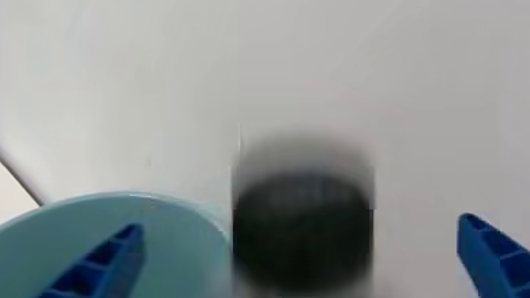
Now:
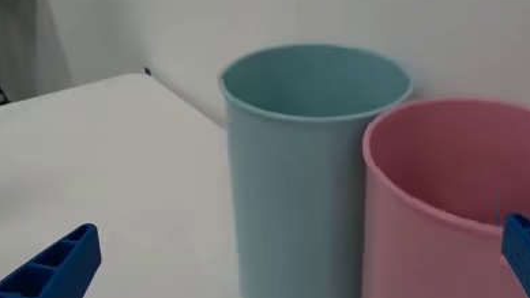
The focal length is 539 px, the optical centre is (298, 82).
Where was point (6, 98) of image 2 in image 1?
out of view
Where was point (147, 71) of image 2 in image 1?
out of view
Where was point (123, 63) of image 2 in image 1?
out of view
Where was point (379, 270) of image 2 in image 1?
out of view
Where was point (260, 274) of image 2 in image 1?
out of view
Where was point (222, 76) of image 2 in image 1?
out of view
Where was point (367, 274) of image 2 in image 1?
out of view
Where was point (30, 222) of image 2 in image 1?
out of view
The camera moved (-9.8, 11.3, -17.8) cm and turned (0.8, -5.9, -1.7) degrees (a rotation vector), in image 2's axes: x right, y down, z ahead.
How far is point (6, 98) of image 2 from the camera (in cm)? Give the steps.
Match in image 1: out of view, so can't triangulate
Estimated depth ≈ 270.8 cm
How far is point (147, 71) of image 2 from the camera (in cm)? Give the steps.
Match in image 1: out of view, so can't triangulate
Estimated depth ≈ 105.5 cm
